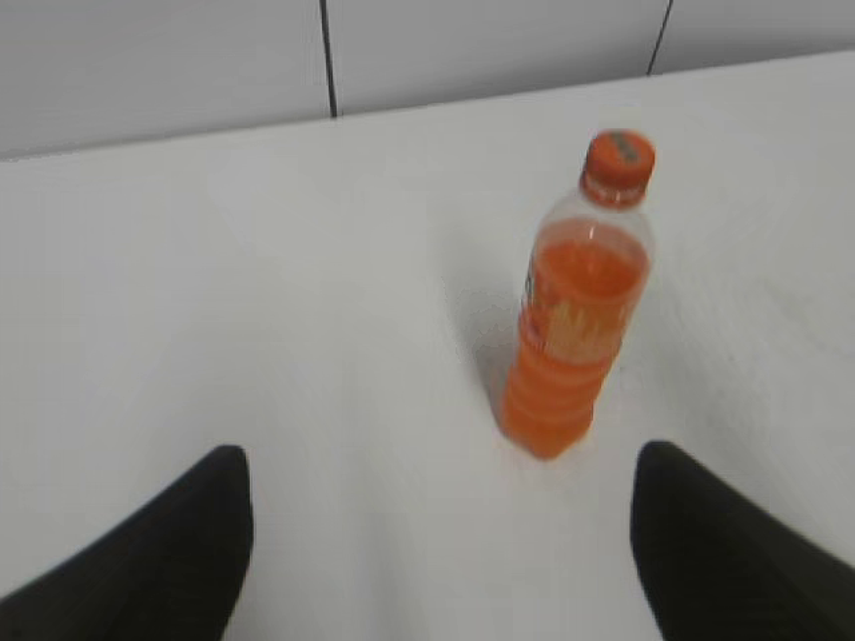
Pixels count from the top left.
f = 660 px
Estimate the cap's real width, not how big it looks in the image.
29 mm
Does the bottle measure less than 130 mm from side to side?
yes
